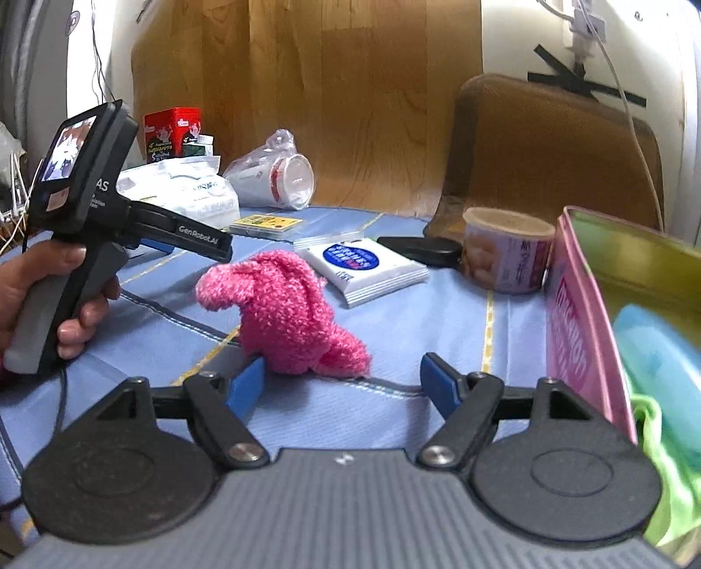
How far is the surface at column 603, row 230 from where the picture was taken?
0.220 meters.
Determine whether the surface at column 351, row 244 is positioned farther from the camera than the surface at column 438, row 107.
No.
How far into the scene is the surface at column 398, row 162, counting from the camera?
0.504 meters.
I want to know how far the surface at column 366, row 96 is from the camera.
0.473 meters.
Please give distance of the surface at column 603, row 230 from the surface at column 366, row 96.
0.409 meters.
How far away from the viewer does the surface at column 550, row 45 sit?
0.330 meters.
